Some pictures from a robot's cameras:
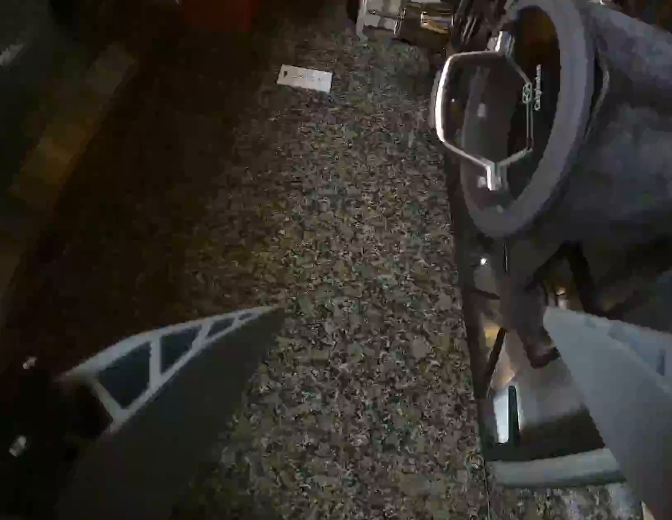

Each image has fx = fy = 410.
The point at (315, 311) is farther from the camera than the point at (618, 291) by three hundred twenty-eight millimetres.
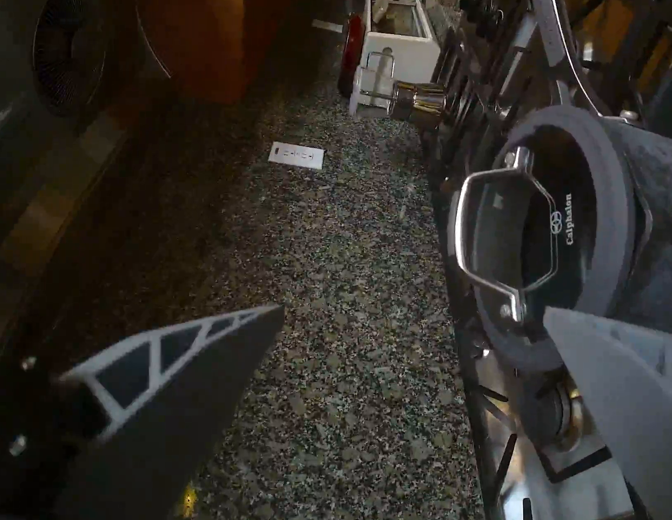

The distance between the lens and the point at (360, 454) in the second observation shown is five hundred eighteen millimetres.
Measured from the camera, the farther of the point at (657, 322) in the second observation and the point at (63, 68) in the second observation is the point at (63, 68) in the second observation.
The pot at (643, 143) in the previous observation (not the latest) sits one hundred fifty-eight millimetres from the camera.
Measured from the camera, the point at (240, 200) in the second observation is seven hundred sixty-four millimetres away.
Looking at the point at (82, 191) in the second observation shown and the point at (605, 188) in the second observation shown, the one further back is the point at (82, 191) in the second observation shown.
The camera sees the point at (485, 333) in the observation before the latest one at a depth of four hundred sixty-three millimetres.
